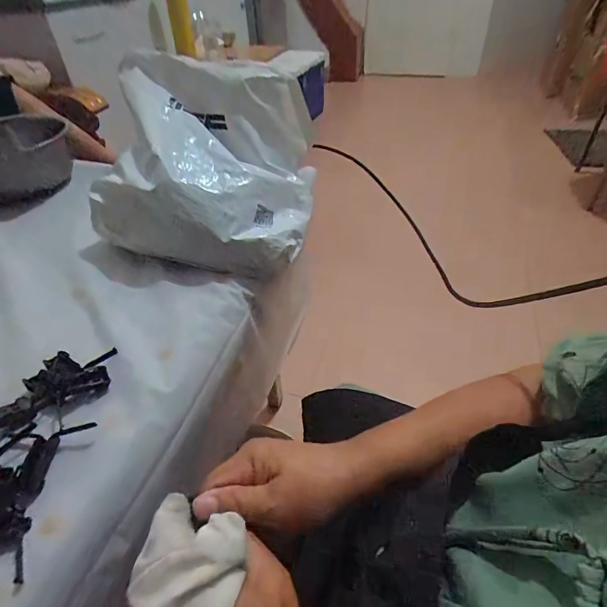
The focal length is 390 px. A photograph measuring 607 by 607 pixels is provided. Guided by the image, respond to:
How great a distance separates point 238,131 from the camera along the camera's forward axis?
552 mm

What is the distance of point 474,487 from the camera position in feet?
0.779

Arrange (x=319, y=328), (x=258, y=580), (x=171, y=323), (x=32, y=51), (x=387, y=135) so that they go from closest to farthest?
1. (x=258, y=580)
2. (x=171, y=323)
3. (x=387, y=135)
4. (x=319, y=328)
5. (x=32, y=51)

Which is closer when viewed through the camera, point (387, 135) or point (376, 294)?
point (387, 135)

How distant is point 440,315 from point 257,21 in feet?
7.726

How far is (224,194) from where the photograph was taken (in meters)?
0.483

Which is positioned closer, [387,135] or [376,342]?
[387,135]

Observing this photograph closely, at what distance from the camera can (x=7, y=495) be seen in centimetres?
30.0

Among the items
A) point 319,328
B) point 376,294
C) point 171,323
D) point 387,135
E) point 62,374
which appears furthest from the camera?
point 319,328

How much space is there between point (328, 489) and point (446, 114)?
0.420 metres

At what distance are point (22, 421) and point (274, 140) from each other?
1.598 ft

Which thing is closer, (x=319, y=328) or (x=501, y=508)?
(x=501, y=508)

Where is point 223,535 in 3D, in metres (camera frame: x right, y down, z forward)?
(-0.041, 0.118, 0.199)

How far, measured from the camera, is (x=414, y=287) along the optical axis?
3.105 ft

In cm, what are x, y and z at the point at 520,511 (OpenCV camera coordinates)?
(11.6, 11.1, 20.9)

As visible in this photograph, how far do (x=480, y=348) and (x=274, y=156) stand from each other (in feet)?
2.514

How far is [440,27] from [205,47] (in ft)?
5.647

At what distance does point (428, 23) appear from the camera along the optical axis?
243 mm

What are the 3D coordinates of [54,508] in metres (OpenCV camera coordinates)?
(-0.195, 0.160, 0.308)

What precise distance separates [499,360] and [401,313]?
298 millimetres

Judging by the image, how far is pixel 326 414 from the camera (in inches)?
20.20

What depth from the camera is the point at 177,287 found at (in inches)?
19.32

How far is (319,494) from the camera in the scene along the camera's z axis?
24.6 centimetres
